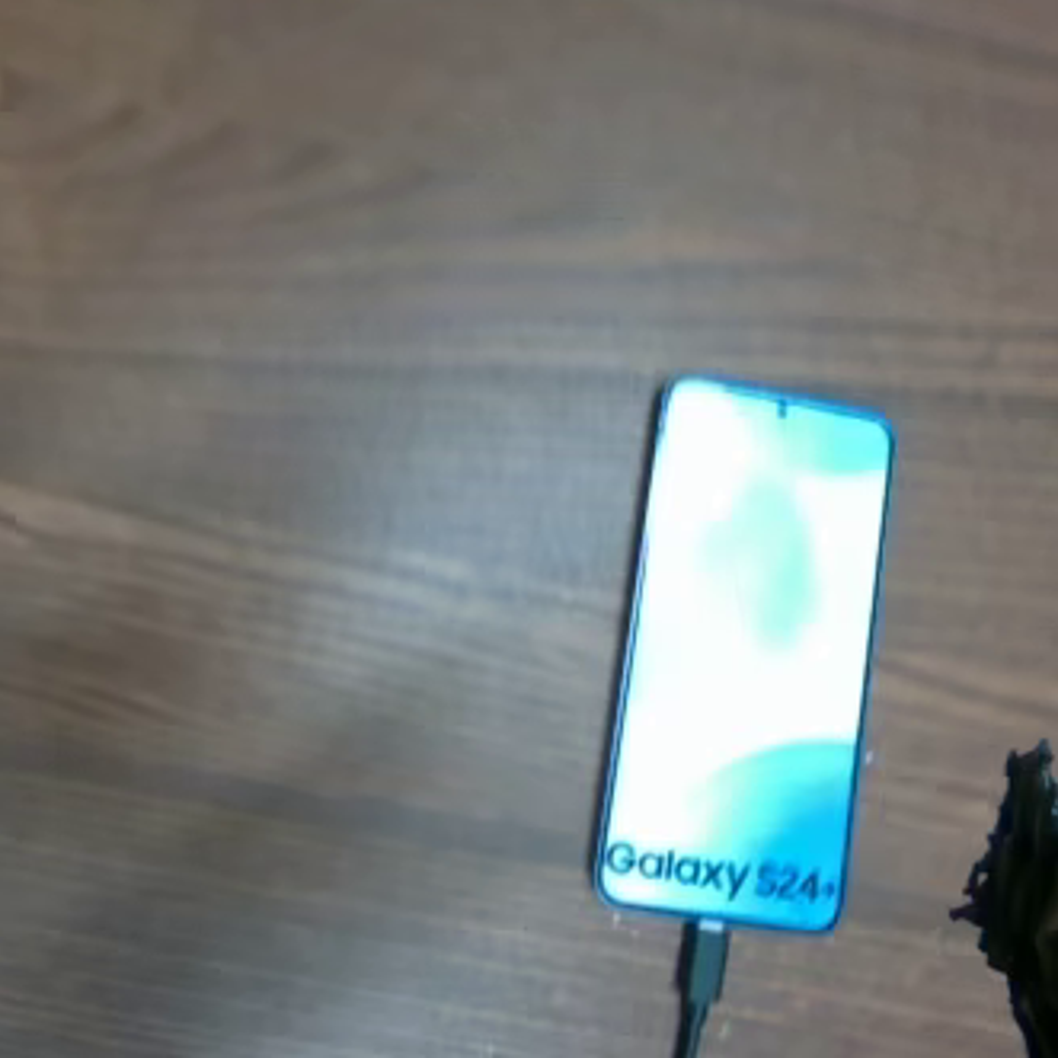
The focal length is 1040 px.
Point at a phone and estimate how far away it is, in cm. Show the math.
Location: (762, 535)
Opposite edges: (713, 917), (788, 395)
Size in pixels = sqrt((788 - 713)**2 + (917 - 395)**2) = 527 px
Real size ~ 15.8 cm
Distance = focal length * real size / size in pixels = 1040 * 15.8 / 527 = 31.2 cm
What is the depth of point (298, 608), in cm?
30.7
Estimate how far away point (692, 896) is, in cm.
30.2
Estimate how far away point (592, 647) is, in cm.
31.5
